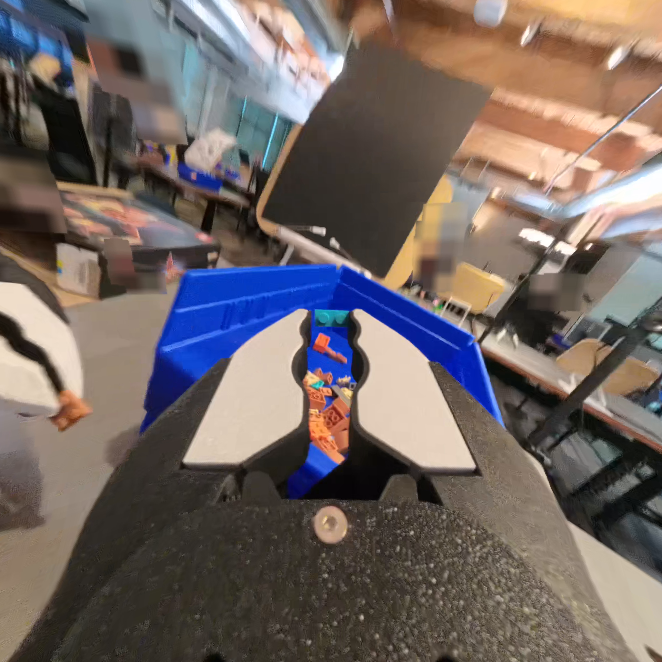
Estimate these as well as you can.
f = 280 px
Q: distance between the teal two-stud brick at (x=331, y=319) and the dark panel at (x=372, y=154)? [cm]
Roughly 51.7 centimeters.
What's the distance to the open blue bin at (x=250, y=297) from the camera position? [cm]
Somewhere near 23.8 centimeters.
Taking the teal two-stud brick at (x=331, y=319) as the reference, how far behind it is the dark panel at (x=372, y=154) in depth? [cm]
Around 39.1 centimeters deeper.
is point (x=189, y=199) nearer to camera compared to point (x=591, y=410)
No
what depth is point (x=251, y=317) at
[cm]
The depth is 25.4 centimeters.
